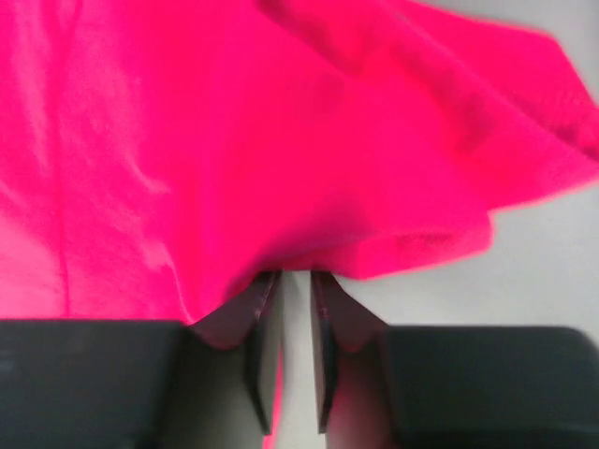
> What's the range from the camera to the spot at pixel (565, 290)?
Depth: 13.7 cm.
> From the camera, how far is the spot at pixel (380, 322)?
Around 8.6 cm.
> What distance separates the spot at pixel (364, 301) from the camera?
Close to 15.3 cm.
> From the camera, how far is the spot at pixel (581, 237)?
The depth is 12.8 cm.
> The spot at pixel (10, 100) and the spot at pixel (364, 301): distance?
Around 15.9 cm.
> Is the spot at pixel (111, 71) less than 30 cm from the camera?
yes
